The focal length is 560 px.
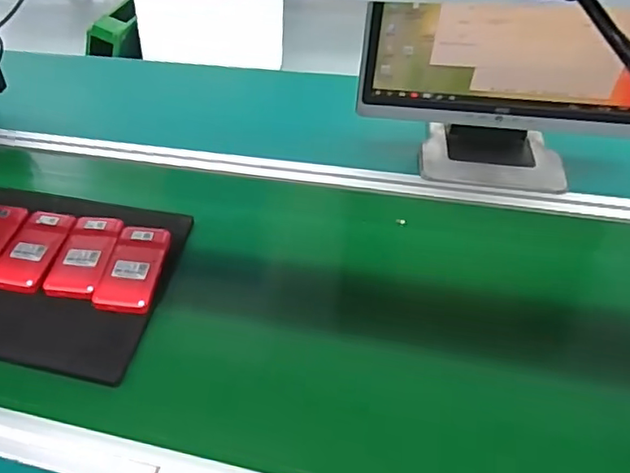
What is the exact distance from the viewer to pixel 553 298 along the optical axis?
3.466 feet

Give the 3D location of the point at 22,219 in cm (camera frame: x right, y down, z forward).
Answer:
(-38.0, -2.1, 67.0)

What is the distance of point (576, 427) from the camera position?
1.130 metres

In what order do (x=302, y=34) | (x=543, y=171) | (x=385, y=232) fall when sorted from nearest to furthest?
1. (x=543, y=171)
2. (x=385, y=232)
3. (x=302, y=34)

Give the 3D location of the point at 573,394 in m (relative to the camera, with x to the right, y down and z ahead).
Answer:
(0.440, 0.269, 1.123)

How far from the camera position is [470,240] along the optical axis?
1.048 meters

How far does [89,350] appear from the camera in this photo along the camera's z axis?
0.565 metres

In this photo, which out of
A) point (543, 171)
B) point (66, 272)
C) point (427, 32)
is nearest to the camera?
point (66, 272)

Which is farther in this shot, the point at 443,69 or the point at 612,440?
the point at 612,440

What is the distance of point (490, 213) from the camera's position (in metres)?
1.017

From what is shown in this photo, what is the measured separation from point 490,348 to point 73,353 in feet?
2.603

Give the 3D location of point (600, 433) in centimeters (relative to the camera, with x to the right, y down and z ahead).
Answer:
(47.8, 33.2, 112.3)

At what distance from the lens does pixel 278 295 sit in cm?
260.1

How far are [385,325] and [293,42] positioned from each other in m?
1.641

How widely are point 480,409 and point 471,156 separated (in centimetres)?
53.2

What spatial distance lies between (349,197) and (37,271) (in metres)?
0.588

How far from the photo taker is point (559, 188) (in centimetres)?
81.1

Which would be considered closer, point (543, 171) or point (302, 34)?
point (543, 171)

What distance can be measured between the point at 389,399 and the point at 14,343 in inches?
29.98

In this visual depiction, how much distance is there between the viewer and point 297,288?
8.730 ft

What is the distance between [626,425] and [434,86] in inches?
27.77

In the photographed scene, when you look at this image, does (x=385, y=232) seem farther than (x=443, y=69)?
Yes

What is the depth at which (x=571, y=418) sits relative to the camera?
3.700 feet
